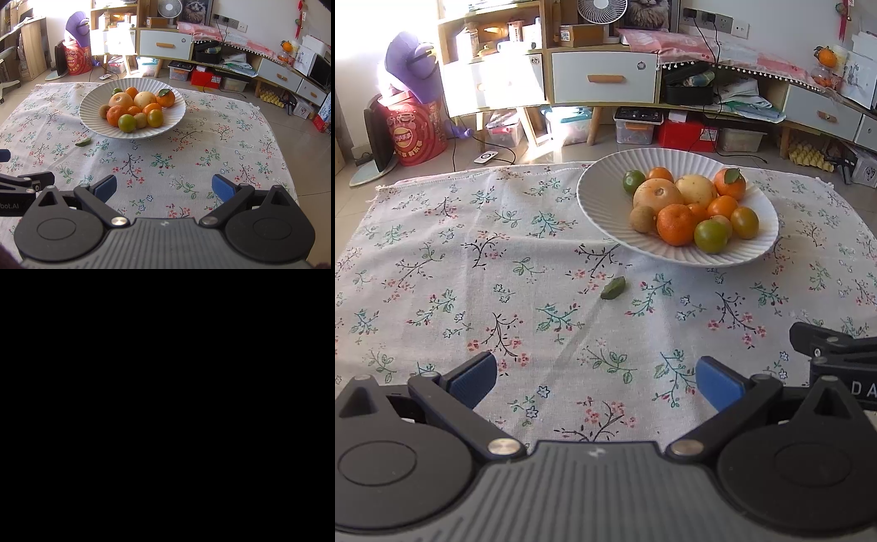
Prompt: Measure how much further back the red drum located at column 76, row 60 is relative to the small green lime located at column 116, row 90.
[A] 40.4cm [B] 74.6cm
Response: B

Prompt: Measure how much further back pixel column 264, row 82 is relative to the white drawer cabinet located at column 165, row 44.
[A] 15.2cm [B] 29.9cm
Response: A

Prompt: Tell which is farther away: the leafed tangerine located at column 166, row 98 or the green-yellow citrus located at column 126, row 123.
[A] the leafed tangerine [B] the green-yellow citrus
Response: A

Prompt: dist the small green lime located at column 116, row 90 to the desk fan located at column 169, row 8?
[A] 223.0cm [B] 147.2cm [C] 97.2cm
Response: C

